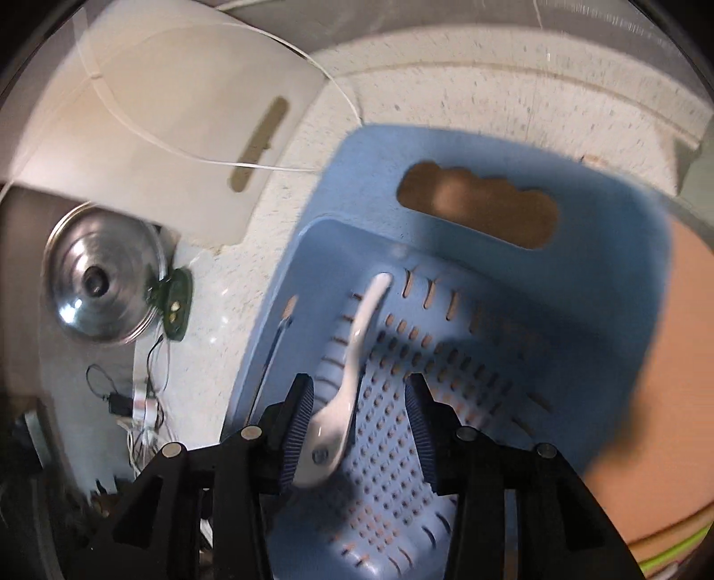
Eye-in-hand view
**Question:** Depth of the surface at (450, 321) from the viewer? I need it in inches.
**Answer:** ~6.7 in

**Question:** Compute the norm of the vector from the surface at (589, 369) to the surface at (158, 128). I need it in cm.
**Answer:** ~40.2 cm

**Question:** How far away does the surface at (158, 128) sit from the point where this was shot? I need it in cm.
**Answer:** ~19.1 cm

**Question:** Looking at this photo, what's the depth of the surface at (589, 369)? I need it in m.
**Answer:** ~0.083 m

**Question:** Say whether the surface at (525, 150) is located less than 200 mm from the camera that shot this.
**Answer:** yes

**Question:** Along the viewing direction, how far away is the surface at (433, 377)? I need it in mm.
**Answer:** ~171 mm

